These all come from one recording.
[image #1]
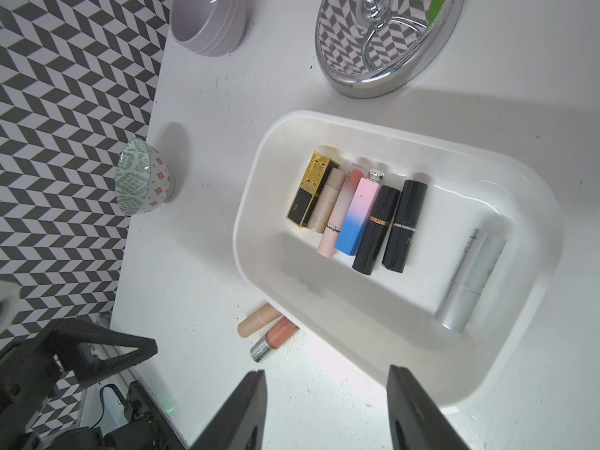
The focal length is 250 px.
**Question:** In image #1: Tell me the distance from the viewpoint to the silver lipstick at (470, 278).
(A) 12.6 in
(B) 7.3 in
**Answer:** B

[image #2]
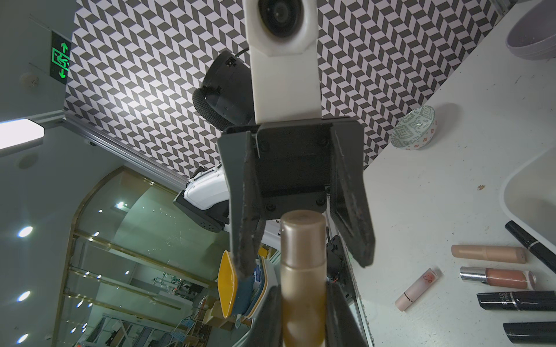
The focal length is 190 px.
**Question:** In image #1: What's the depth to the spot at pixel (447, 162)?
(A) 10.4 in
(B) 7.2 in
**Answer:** B

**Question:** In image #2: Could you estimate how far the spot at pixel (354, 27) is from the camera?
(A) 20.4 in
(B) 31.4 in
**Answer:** A

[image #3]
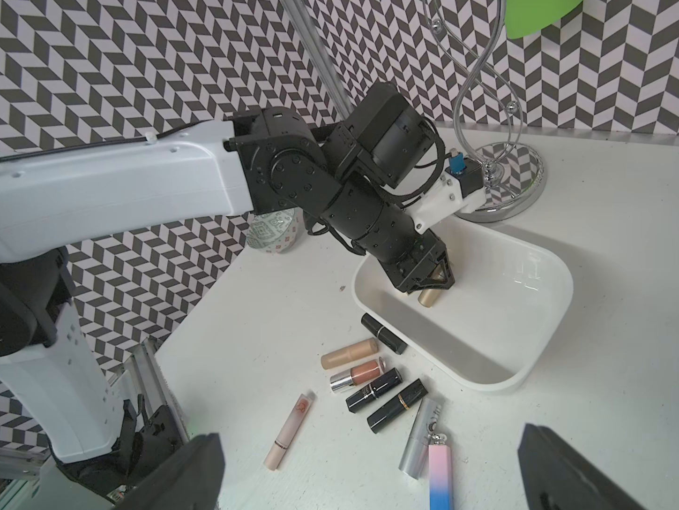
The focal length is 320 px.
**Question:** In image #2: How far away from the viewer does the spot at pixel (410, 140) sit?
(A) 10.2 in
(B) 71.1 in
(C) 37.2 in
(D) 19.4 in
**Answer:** D

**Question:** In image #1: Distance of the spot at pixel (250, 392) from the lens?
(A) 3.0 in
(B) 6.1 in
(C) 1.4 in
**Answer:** A

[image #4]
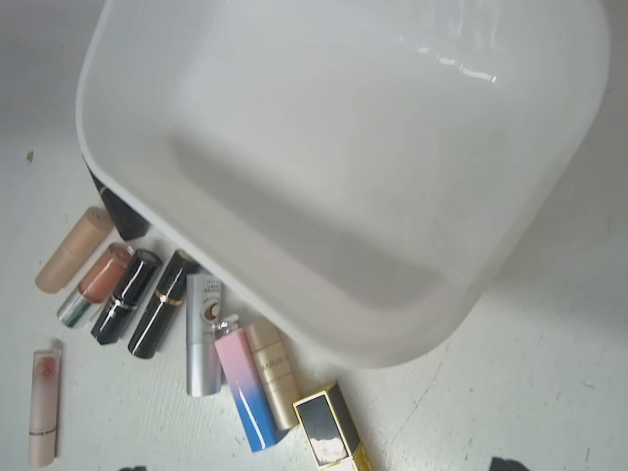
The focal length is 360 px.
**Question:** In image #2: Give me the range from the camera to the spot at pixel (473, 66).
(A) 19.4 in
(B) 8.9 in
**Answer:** A

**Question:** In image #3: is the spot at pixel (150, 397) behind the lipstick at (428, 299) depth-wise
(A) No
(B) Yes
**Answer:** B

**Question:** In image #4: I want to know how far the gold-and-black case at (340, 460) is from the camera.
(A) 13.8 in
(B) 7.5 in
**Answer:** B

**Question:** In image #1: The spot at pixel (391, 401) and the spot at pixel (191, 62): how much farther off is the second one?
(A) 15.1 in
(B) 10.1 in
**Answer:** A

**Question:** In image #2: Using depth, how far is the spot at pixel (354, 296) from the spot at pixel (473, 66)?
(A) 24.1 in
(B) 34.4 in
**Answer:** A

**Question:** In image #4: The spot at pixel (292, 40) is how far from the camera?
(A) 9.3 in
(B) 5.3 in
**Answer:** A

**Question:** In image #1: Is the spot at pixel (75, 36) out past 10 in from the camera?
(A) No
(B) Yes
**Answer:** B

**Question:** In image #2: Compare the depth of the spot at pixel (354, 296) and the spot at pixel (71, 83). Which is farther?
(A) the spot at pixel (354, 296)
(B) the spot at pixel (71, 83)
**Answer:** B

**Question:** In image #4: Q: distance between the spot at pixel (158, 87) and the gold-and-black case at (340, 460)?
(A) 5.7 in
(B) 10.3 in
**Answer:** B

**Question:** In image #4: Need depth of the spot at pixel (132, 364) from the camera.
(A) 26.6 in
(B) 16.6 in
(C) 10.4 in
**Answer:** C

